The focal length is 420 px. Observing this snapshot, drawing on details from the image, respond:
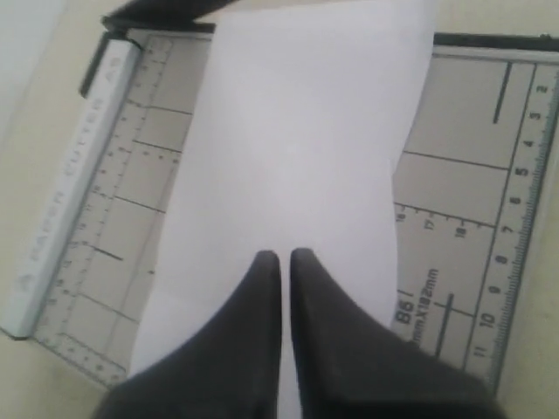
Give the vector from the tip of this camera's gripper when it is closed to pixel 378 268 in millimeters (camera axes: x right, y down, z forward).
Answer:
(39, 0, 35)

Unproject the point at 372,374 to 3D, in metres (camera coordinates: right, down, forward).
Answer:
(0.014, 0.026, 0.061)

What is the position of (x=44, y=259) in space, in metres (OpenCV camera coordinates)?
(-0.117, 0.035, 0.217)

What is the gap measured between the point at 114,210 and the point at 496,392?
18.0 centimetres

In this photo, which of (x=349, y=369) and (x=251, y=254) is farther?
(x=251, y=254)

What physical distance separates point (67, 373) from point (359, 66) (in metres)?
0.23

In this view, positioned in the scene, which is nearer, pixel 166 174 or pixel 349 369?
pixel 349 369

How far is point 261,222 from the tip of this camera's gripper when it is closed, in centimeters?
6.3

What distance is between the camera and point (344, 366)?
0.06 m

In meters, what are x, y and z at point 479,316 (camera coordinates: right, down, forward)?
(0.068, 0.042, 0.141)

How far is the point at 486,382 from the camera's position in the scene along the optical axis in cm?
13.5

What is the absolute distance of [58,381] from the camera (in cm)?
24.6

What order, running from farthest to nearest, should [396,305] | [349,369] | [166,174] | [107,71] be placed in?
1. [107,71]
2. [166,174]
3. [396,305]
4. [349,369]

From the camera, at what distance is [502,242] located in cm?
14.4

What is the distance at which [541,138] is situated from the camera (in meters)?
0.15

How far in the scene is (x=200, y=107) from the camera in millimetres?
213

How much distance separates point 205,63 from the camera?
220 mm

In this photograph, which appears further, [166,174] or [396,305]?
[166,174]

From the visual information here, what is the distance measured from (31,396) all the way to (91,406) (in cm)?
4.7

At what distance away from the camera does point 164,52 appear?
233 millimetres

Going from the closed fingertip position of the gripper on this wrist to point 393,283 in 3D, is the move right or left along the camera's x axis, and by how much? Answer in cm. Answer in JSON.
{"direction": "right", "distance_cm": 4.4}

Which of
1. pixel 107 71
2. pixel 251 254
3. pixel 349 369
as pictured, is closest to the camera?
pixel 349 369

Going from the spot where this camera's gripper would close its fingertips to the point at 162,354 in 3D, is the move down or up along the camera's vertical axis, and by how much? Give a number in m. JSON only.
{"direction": "down", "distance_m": 0.043}

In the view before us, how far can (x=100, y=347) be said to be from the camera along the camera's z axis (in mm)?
196

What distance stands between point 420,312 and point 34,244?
0.626 ft

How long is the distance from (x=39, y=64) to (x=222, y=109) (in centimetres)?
22.5

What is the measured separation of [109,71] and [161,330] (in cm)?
14.2
